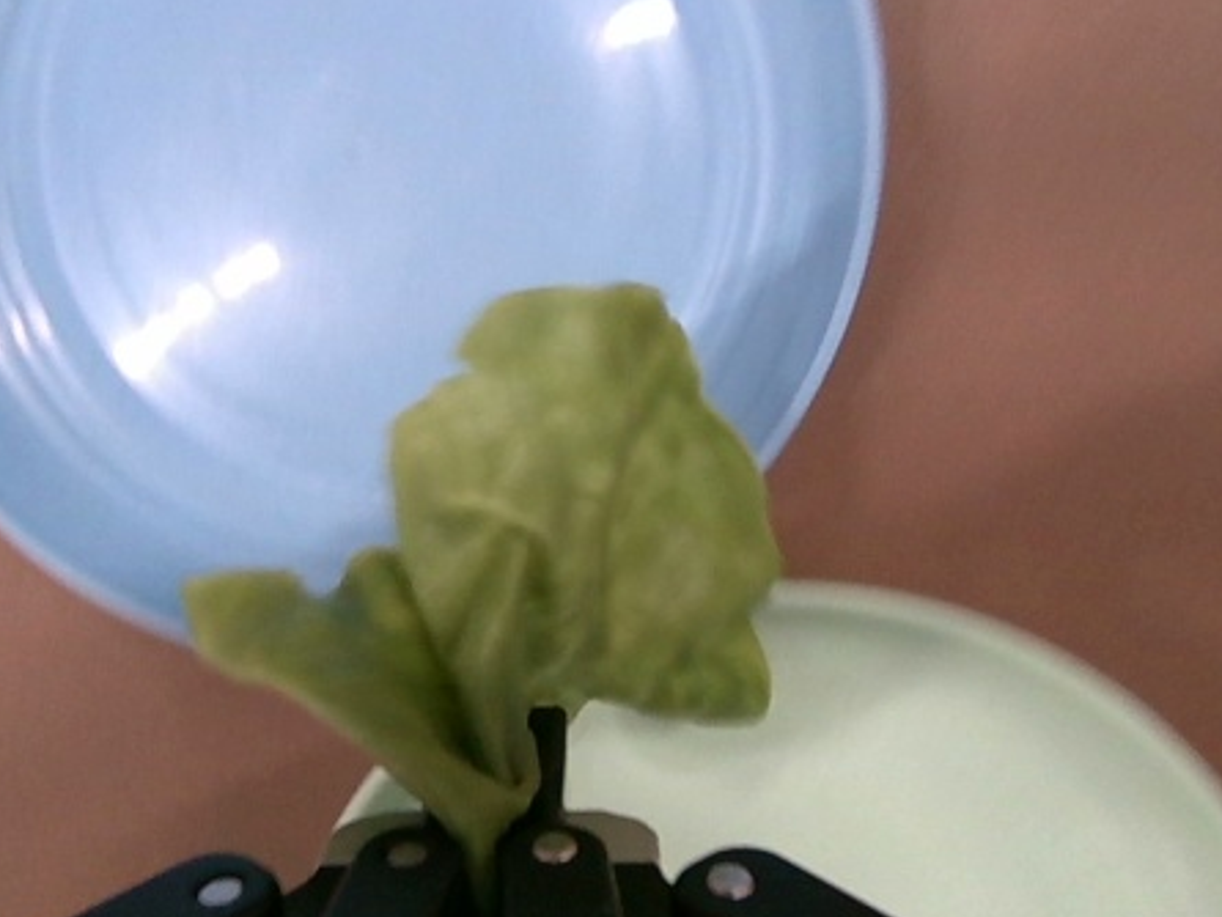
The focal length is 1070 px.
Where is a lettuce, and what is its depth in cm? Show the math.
Pixel: (531, 531)
Opposite edges: (368, 750), (723, 418)
Span in pixels = √((723 - 368)² + (750 - 418)²) = 486 px
Actual span ≈ 6.1 cm
Depth = focal length × actual span / span in pixels = 1070 × 6.1 / 486 = 13.4 cm
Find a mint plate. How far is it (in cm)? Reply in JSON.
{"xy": [1011, 808], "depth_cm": 21.2}
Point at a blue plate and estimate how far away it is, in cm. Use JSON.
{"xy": [352, 67], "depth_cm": 21.1}
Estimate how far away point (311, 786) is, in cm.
23.7
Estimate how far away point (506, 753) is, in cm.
13.0
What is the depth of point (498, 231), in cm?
21.2
